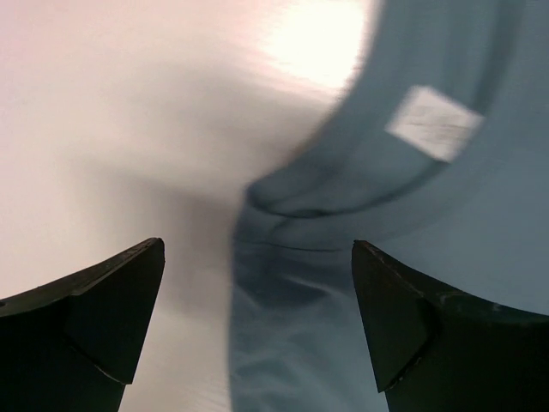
Is the point at (455, 298) nearer the camera than the point at (270, 313), or is it the reverse? point at (455, 298)
If I'm looking through this camera, how far away is the point at (471, 173)? Give it in m. Digits only. 0.165
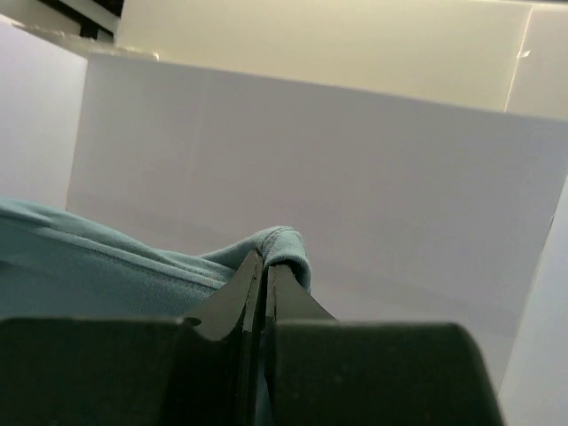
Is the point at (490, 222) nearer the camera than the point at (20, 165), or is it the reverse? point at (490, 222)
If I'm looking through this camera, how far away is the point at (207, 277)? Give it in m. Digits only. 0.153
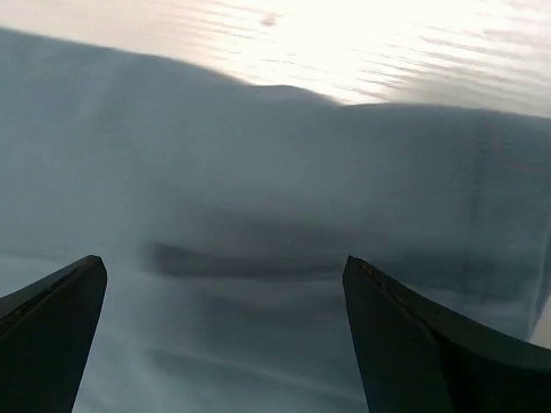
Is the point at (326, 237) nearer the camera than the point at (92, 259), or is it the reverse? point at (92, 259)
If I'm looking through this camera, how far away is the point at (186, 216)? Give it in m. Digits only. 0.191
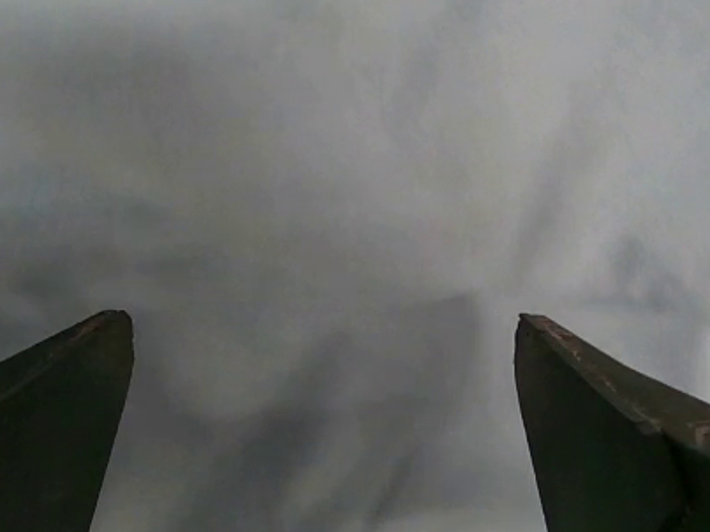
Is the point at (672, 66) nearer the camera than the point at (517, 478), or is it the reverse? point at (672, 66)
If I'm looking through this camera, how far away is the point at (559, 465)? Give it in m. Digits only. 0.119
